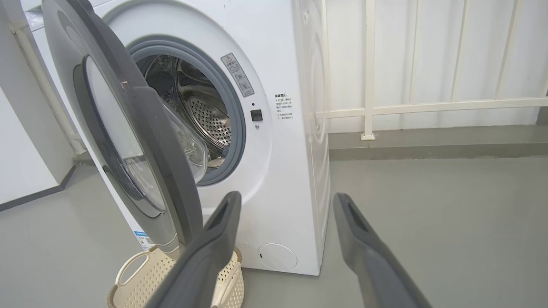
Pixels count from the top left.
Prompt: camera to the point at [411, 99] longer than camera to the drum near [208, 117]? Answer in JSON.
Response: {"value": true}

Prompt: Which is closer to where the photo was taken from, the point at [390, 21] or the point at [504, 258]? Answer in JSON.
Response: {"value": "point at [504, 258]"}

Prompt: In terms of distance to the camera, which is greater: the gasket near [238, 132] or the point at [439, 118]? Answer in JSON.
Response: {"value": "point at [439, 118]"}

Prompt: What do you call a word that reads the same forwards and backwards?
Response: It is called a palindrome.

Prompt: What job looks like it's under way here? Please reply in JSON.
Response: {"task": "loading or unloading laundry at a washing machine"}

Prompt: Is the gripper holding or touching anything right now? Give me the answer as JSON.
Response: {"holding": null, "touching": null}

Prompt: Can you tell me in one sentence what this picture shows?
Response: A white front-loading washing machine stands with its round door open on a grey floor, with a cream basket below it and a two-fingered gripper in the foreground.

